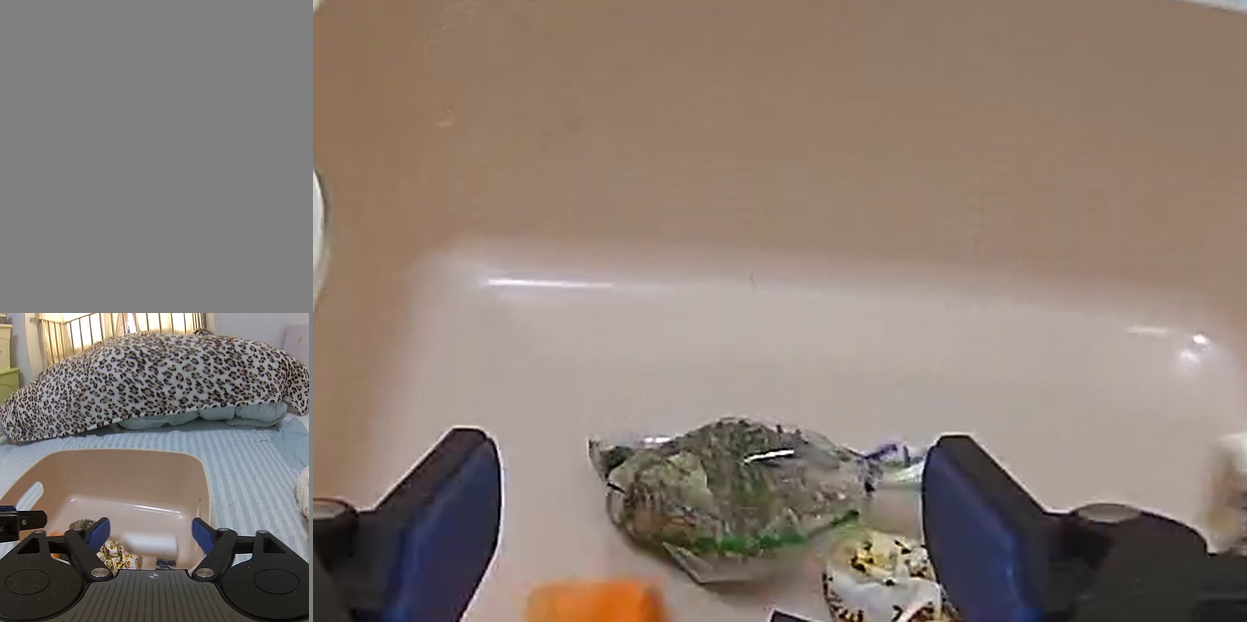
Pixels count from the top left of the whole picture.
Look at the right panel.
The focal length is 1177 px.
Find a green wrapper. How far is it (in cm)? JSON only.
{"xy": [729, 483], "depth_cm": 26.8}
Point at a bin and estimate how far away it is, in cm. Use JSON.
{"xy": [871, 107], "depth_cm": 31.4}
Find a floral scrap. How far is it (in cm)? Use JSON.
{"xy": [908, 619], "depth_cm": 25.5}
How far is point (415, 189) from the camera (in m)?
0.314
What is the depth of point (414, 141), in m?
0.304
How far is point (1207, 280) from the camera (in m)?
0.343
